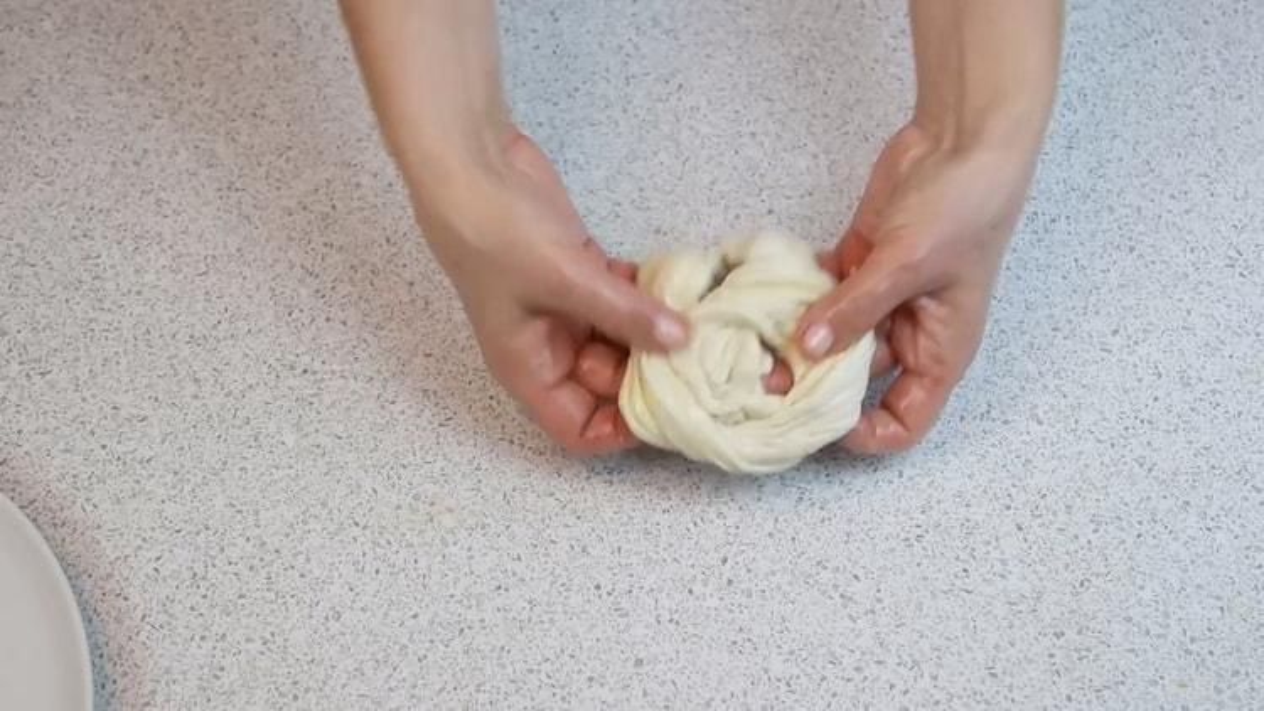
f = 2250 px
> Quick check: width of the dough at <740, 358>? In centimeters, please. Just the number.
11.0
